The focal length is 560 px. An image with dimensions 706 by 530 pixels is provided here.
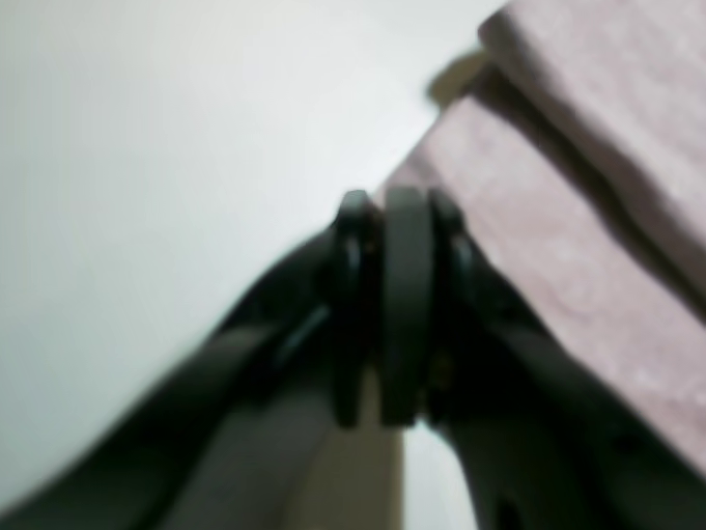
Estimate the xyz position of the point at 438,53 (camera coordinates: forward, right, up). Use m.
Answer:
(0.146, 0.022, 0.055)

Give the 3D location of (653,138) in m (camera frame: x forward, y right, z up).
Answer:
(0.146, 0.081, 0.034)

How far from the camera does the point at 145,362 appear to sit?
114 mm

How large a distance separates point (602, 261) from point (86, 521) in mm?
127

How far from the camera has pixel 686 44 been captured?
162 mm

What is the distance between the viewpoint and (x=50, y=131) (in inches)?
4.79

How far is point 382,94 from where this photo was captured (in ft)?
0.459

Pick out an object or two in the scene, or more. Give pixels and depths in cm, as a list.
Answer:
- table (22, 142): 12.0 cm

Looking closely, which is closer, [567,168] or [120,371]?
[120,371]

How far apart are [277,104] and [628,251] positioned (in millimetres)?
97

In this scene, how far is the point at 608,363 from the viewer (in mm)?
135

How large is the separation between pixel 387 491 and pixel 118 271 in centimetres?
7.3

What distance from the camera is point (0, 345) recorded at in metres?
0.110

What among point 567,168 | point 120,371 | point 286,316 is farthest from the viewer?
point 567,168

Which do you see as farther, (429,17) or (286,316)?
(429,17)

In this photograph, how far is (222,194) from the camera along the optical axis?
126mm

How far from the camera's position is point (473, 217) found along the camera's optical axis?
0.448 feet

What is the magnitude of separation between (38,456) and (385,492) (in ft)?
0.222
